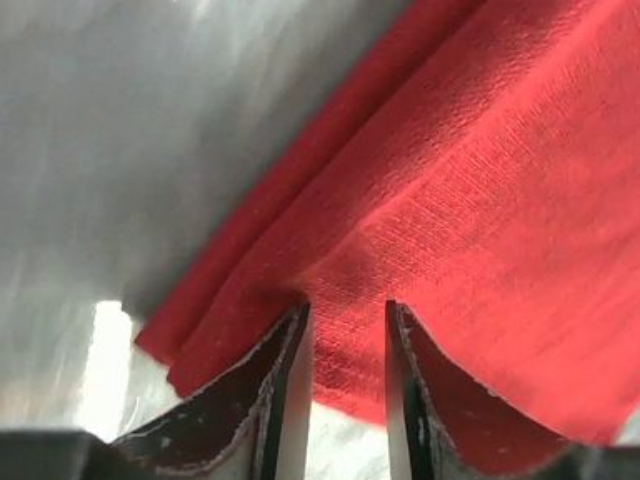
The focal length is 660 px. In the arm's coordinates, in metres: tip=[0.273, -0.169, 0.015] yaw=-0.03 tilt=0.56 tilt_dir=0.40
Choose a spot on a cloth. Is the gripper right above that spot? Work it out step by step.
Cloth: pixel (615, 119)
Spot straight below the gripper: (334, 307)
Gap right in the image ≈ 0.082 m
Gap up in the image ≈ 0.028 m
Image right, in the arm's axes = (cos(yaw), sin(yaw)) = (cos(-0.03), sin(-0.03)) = (1.000, -0.030)
Image up, in the arm's axes = (-sin(yaw), cos(yaw)) = (0.030, 1.000)
Move = gap right × image right + gap up × image up = 0.082 × (1.000, -0.030) + 0.028 × (0.030, 1.000) = (0.083, 0.026) m
New position = tip + move = (0.273, -0.169) + (0.083, 0.026) = (0.356, -0.143) m
Length of the move = √(0.083² + 0.026²) = 0.087 m
Lined up (within 0.02 m)? 0.087 ≥ 0.02, so no
